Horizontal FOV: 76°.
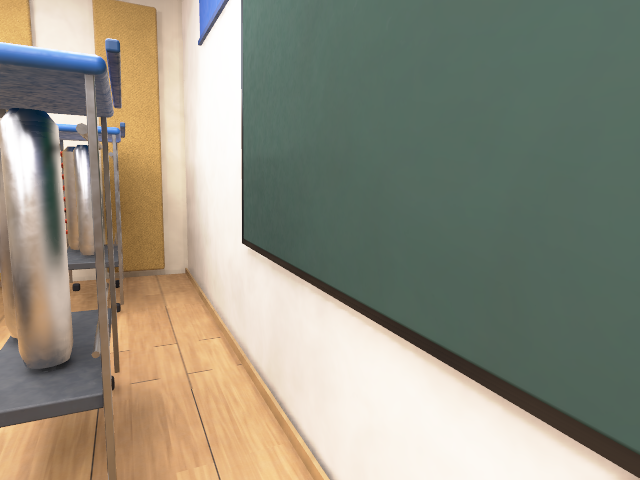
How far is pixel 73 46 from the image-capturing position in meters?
4.376

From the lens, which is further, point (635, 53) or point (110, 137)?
point (110, 137)

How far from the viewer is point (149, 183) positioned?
4.823 metres

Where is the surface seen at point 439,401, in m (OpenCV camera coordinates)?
(0.302, 0.409, 1.034)

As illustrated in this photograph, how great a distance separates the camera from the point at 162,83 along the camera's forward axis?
15.733 feet

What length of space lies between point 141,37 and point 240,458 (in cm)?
455.4

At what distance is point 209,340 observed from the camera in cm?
311.2

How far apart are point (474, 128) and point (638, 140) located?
311mm

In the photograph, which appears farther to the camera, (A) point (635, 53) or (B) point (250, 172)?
(B) point (250, 172)

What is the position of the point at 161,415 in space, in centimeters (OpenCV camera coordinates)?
(-82.6, 91.5, 213.0)

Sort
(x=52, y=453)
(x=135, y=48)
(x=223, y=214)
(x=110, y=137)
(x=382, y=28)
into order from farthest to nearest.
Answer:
(x=135, y=48) → (x=110, y=137) → (x=223, y=214) → (x=52, y=453) → (x=382, y=28)

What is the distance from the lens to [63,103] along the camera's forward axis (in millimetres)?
1797

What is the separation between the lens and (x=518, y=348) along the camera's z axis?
0.772 meters

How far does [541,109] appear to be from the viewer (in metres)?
0.709

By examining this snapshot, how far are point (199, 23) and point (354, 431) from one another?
377.8 cm

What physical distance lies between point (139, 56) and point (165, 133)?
2.823ft

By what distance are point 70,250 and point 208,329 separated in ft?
5.898

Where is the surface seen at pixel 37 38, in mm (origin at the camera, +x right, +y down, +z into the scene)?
(-2927, -2088, 4235)

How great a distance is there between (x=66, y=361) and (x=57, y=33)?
13.552 ft

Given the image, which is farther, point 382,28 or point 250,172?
point 250,172

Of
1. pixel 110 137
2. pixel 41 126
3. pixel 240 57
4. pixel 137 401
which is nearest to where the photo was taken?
pixel 41 126

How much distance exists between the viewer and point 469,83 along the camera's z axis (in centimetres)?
85.2

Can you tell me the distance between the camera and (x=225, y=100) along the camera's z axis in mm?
2989
